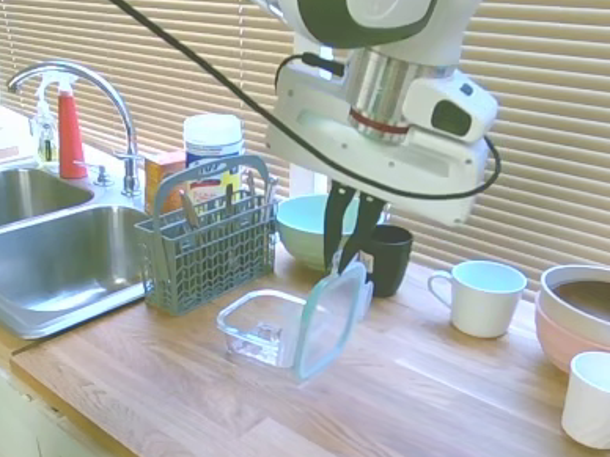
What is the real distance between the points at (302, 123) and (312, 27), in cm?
14.8
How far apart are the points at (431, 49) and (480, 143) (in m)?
0.083
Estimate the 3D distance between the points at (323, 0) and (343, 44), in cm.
3.9
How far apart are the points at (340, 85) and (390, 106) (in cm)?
6.7
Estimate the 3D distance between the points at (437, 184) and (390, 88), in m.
0.093
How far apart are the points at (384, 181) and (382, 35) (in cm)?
14.8
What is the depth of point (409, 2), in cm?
39.5
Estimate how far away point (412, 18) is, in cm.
40.4
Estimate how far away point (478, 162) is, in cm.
48.3
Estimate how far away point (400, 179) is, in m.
0.528
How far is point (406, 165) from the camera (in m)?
0.519
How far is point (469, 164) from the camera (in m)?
0.489
